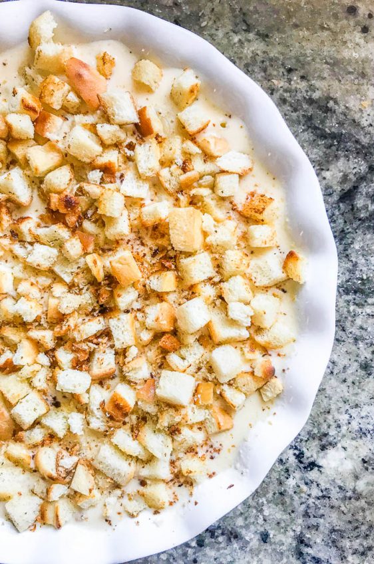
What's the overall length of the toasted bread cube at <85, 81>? about 2.6 cm
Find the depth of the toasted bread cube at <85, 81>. about 37.1 cm
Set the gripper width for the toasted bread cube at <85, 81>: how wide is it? about 1.4 cm
